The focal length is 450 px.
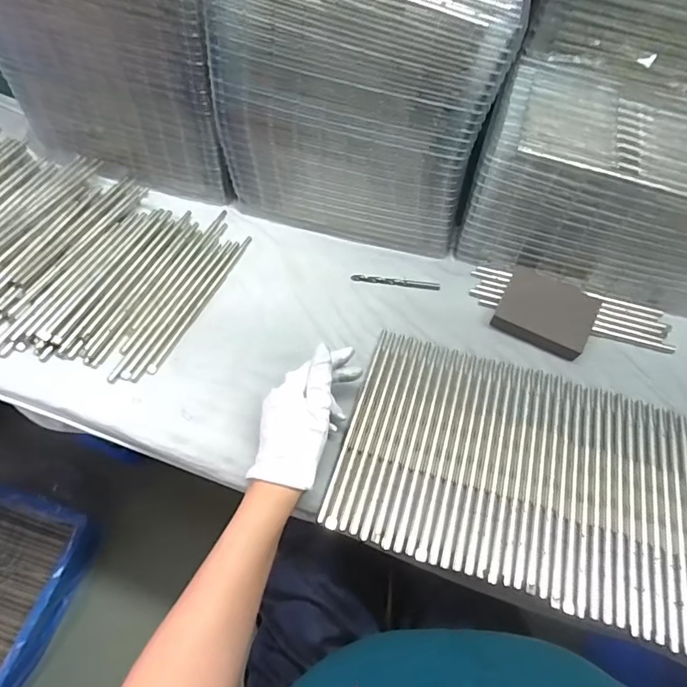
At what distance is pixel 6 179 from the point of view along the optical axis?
1.832 feet

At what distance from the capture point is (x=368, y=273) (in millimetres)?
549

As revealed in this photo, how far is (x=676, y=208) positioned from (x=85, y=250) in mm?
630

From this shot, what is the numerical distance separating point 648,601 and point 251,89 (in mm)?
586

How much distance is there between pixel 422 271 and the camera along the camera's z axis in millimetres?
560

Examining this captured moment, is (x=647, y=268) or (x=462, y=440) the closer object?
(x=462, y=440)

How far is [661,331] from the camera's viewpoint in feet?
1.655

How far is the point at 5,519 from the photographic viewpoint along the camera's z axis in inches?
39.85

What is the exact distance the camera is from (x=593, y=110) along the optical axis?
48.0 cm

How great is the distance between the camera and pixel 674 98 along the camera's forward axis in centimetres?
48.6

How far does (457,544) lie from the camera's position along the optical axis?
0.385 metres

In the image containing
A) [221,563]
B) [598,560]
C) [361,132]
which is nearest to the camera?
[221,563]

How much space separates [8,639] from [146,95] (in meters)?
1.062

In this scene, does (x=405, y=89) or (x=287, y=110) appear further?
(x=287, y=110)

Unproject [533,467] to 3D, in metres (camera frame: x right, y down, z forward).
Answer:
(0.175, 0.115, 0.418)

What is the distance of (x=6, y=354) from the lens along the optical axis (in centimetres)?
47.8

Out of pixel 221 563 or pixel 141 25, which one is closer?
pixel 221 563

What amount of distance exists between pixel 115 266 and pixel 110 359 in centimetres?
12.2

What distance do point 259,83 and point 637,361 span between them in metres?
0.493

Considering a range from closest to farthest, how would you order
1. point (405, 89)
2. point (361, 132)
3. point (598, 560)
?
1. point (598, 560)
2. point (405, 89)
3. point (361, 132)

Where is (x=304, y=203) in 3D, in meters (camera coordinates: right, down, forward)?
(-0.048, -0.174, 0.566)

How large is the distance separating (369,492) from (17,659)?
91.0 centimetres

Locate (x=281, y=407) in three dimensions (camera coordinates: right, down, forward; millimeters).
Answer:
(-54, 55, 394)
